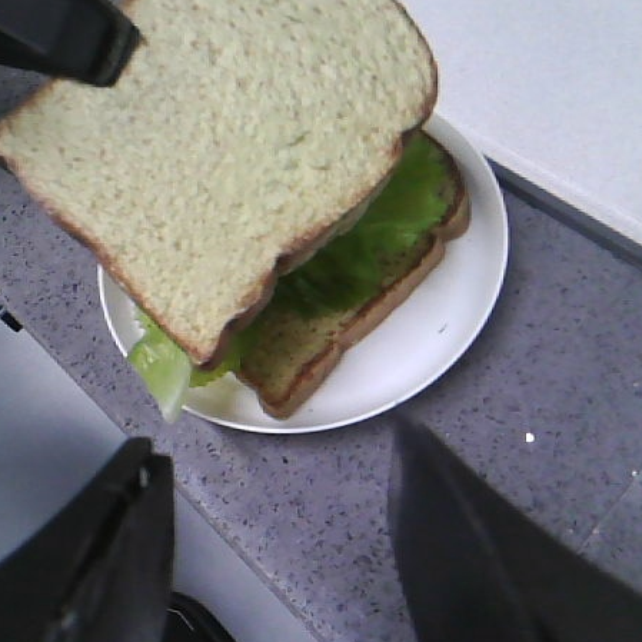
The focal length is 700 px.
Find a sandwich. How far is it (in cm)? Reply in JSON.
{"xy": [256, 179], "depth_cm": 24.9}
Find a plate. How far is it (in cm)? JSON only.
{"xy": [412, 349], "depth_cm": 29.5}
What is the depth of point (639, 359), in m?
0.283
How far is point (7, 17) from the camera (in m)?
0.232
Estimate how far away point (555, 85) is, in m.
0.345
